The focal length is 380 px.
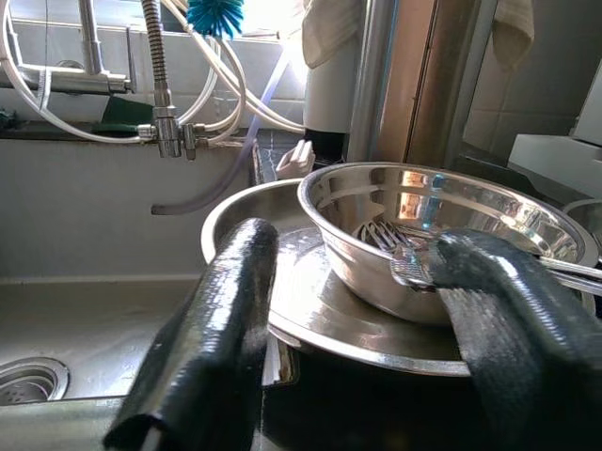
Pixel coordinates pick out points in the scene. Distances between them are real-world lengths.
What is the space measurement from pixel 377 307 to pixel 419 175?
0.098m

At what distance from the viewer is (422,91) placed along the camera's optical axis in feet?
1.101

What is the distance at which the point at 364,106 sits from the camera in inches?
14.24

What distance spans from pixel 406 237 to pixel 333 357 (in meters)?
0.126

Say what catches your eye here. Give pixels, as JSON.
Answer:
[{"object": "fork", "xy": [395, 246]}]

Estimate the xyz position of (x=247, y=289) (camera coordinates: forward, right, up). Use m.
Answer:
(0.067, -0.010, -0.012)

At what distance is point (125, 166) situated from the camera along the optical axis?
52.5cm

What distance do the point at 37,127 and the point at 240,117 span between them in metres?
0.287

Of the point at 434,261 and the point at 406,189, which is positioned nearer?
the point at 434,261

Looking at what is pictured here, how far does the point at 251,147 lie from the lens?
52.4 centimetres

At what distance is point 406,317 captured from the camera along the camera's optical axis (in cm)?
17.8

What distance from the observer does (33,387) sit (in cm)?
42.8

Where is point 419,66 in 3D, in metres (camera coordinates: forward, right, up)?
(0.327, 0.103, 0.135)

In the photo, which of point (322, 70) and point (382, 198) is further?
point (322, 70)

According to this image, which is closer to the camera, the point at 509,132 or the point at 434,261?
the point at 434,261

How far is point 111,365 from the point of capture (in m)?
0.458

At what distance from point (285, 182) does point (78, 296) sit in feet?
1.497

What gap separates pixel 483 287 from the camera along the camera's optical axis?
73mm
